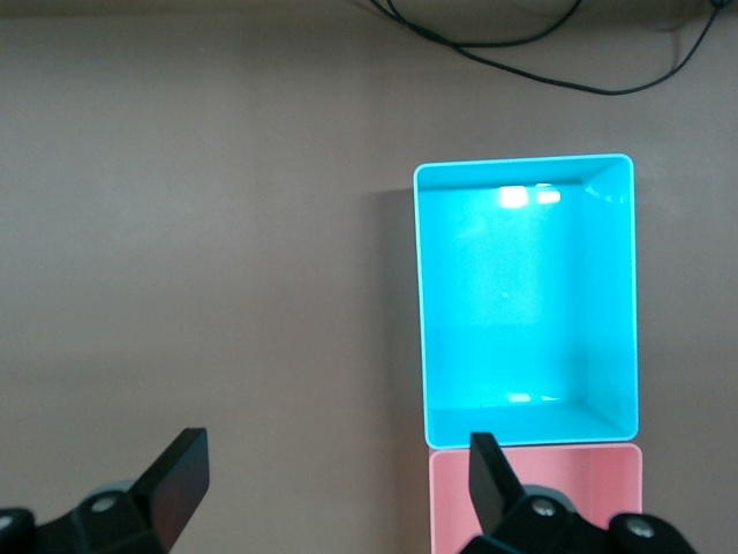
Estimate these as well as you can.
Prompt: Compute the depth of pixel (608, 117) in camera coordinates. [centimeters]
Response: Roughly 57.9 cm from the viewpoint.

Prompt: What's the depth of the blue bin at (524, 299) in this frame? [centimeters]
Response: The blue bin at (524, 299) sits about 59.2 cm away.

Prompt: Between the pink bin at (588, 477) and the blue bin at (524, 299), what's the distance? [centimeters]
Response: Around 25.8 cm.

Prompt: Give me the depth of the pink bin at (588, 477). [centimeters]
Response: I'd estimate 59.9 cm.

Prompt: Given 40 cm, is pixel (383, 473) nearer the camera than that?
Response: nope

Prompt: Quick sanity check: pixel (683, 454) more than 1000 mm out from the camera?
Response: nope

